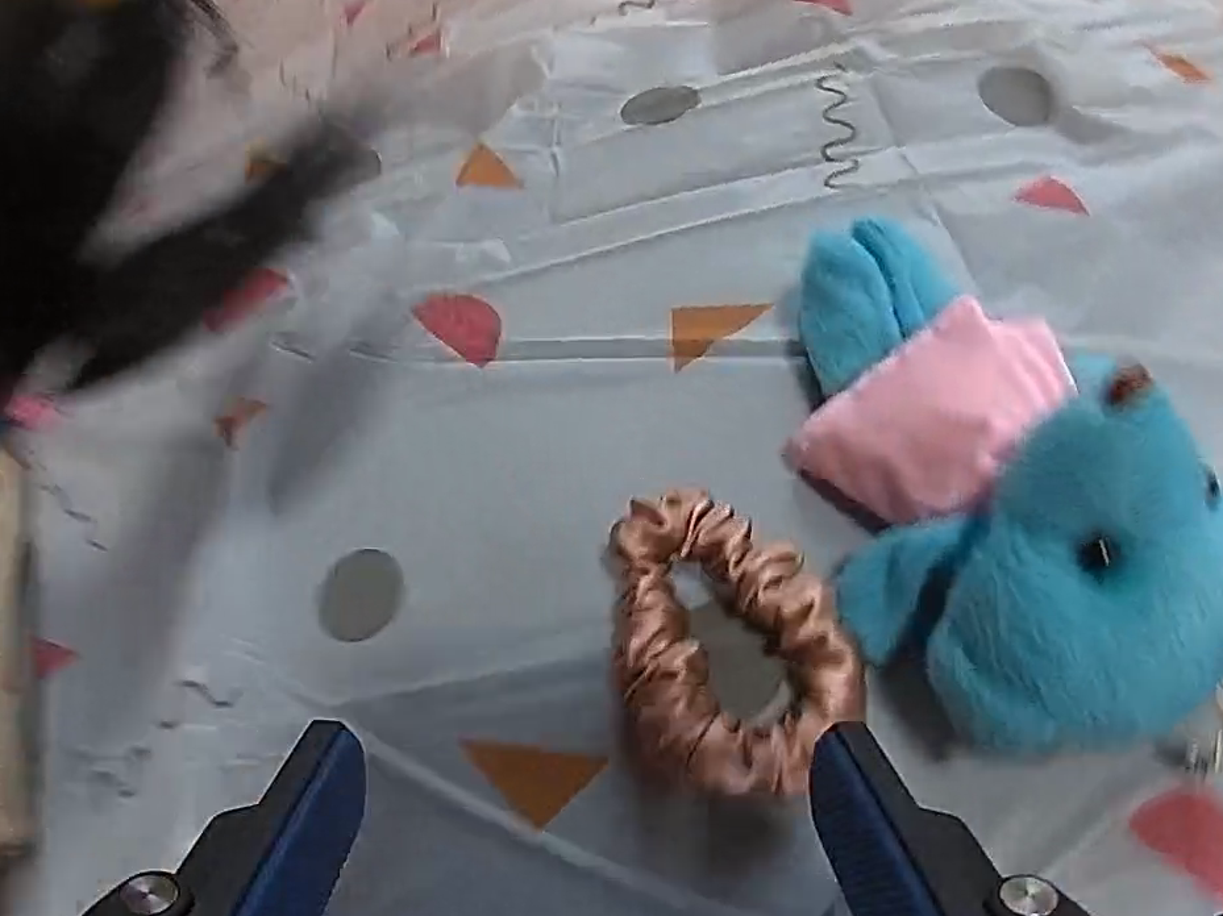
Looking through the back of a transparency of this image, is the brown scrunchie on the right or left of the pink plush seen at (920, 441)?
right
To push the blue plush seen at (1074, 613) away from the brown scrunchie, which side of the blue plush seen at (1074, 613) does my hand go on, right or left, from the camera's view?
left
